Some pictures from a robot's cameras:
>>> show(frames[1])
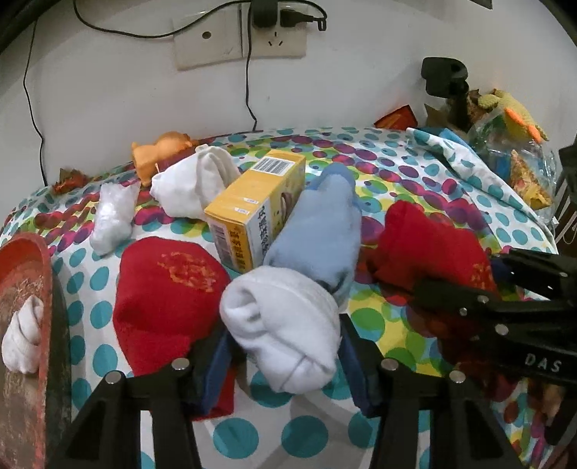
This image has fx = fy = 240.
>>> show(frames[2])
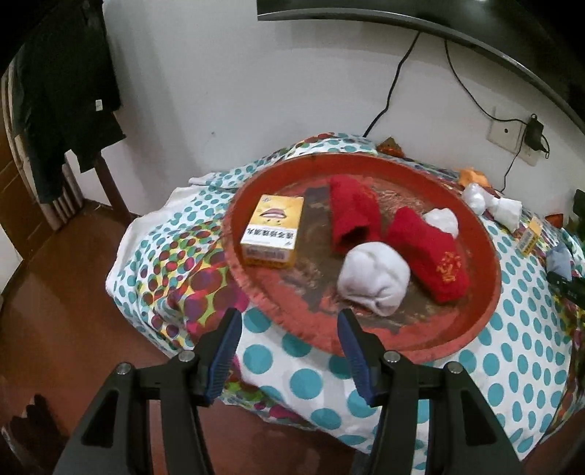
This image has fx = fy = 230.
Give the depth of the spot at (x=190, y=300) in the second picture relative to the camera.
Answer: About 19.9 centimeters.
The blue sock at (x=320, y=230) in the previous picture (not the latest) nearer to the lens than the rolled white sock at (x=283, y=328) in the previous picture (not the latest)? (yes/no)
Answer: No.
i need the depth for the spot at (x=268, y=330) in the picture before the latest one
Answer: About 8.1 centimeters.
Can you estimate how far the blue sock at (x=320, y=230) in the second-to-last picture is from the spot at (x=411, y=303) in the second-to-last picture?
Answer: About 8.5 centimeters.
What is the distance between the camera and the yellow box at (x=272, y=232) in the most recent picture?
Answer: About 21.5 centimeters.
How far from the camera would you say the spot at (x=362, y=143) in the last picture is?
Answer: About 41.0 centimeters.
